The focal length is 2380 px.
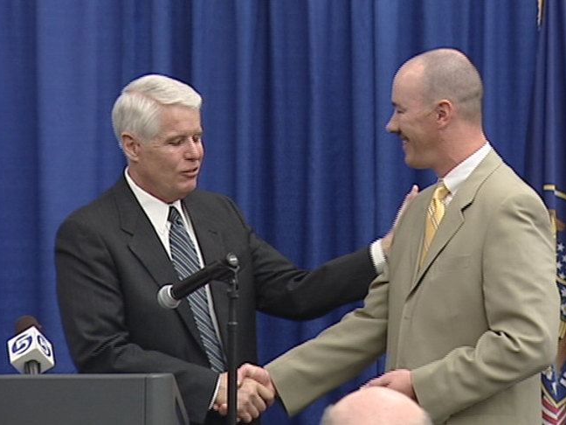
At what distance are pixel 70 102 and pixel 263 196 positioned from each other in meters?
0.79

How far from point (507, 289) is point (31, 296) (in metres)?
3.57

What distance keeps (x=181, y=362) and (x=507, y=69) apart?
295cm

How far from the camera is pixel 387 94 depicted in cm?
868

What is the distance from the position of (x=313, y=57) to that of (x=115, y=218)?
2.23m

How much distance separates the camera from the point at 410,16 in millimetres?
8896

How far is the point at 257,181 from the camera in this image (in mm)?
8798

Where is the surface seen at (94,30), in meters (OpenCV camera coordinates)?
(-0.69, -0.67, 8.72)

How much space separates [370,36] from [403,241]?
2.67 metres

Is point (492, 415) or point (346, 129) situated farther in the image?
point (346, 129)

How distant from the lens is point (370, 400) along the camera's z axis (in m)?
3.88

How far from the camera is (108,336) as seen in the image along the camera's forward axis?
6.33 m

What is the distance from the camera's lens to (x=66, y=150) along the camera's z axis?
28.4 feet

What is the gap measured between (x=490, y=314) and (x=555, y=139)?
3.09 metres

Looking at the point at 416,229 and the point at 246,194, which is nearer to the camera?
the point at 416,229

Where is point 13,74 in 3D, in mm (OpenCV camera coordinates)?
(-986, -503, 8694)

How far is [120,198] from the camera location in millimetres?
6722

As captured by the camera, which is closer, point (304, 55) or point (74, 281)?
point (74, 281)

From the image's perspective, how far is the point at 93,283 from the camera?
640cm

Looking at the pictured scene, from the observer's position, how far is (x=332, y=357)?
6.55 meters

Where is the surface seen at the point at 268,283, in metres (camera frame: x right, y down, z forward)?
(-0.04, 0.21, 7.13)
